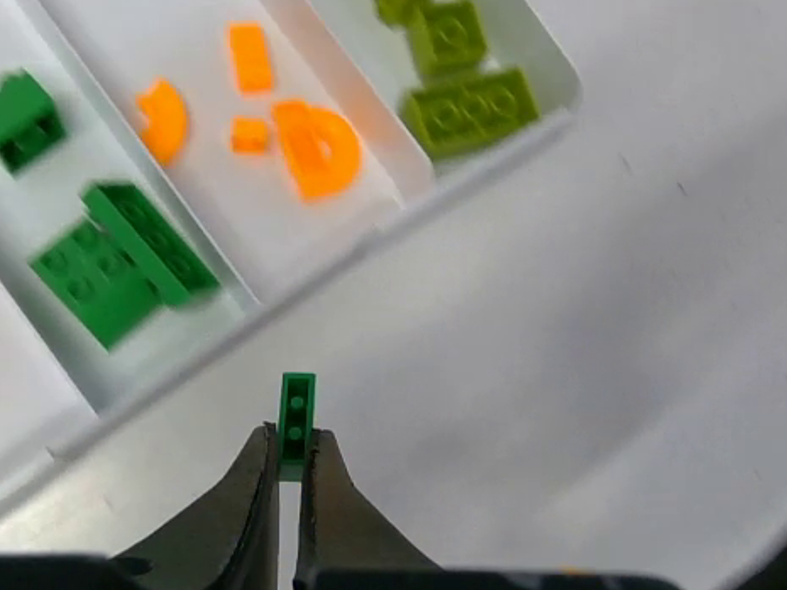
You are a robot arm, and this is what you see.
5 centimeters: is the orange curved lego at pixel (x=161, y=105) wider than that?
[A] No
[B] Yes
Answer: A
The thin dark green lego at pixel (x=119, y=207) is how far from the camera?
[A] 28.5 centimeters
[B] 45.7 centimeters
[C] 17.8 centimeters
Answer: A
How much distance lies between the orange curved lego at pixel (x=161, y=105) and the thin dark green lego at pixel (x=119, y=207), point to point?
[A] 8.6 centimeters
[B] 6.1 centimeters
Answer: B
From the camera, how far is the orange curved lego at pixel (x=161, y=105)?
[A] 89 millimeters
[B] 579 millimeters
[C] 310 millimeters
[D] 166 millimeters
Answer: C
